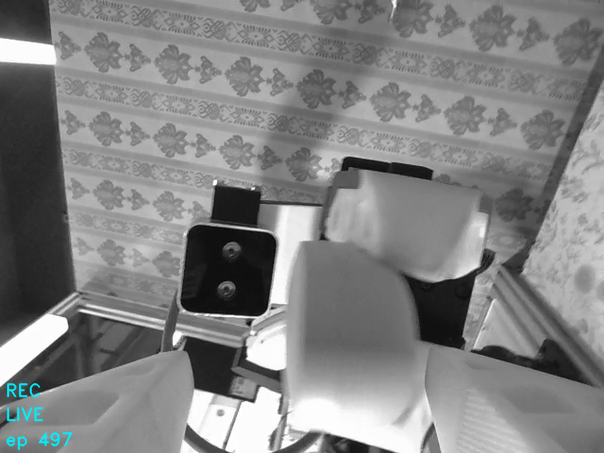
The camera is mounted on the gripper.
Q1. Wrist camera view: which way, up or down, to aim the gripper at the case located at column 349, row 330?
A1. Up

